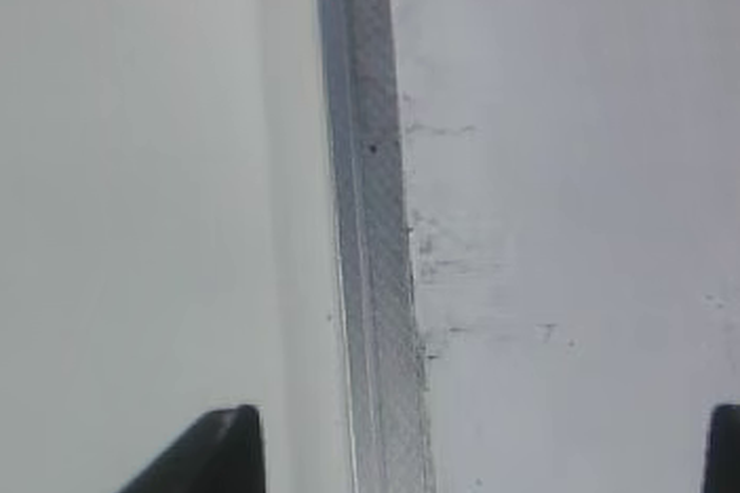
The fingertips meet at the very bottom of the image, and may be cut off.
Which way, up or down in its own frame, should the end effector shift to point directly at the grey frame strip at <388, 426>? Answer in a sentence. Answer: In the tool frame, the vertical direction toward the grey frame strip at <388, 426> is down.
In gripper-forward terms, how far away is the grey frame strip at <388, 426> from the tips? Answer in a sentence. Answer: To be level with the grey frame strip at <388, 426>, the gripper must still advance 4.5 in.
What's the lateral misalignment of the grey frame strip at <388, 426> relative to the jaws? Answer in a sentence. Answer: The horizontal offset in the image from the tool tip to the grey frame strip at <388, 426> is 0.9 in left.
